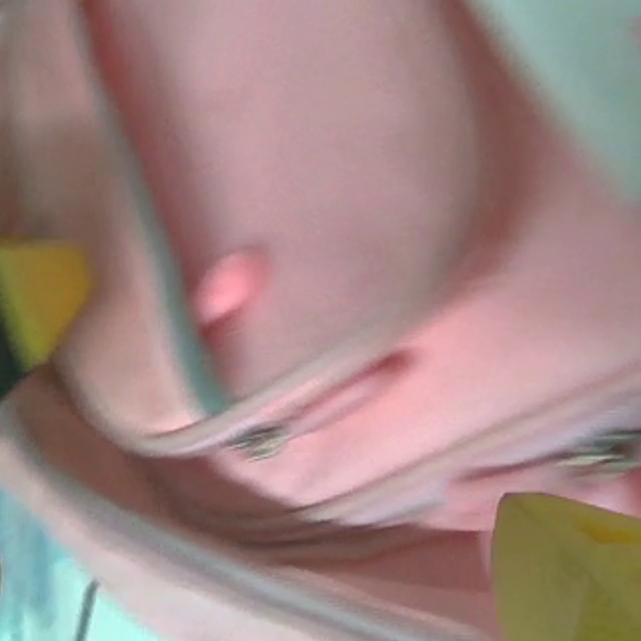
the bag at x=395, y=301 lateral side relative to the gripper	Right.
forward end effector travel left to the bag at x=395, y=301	8.4 cm.
